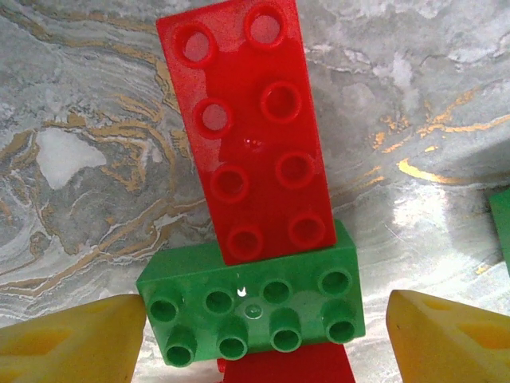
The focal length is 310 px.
Query: Determine whether the long red lego at pixel (x=251, y=128) is within 3.4 centimetres of the end-effector fingertips. Return JSON.
Result: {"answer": false}
Query: In the wrist camera's image, what's the vertical gap between the green lego at pixel (x=255, y=307) and the gripper's pointing direction, in cm? Return JSON. Use signs: + is up.
Result: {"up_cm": 0.2}
Query: If I wanted my jaws lined up with the green lego at pixel (x=255, y=307), how far would I slide sideways, in cm? Return JSON. Count left as positive.
Result: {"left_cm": 0.2}
